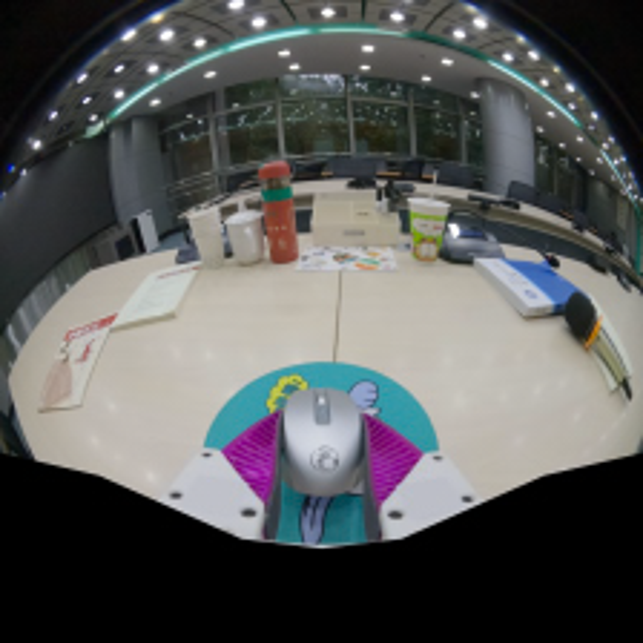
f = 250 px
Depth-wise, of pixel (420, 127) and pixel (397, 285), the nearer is pixel (397, 285).
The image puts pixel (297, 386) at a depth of 268 mm.
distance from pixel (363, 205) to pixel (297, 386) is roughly 531 mm
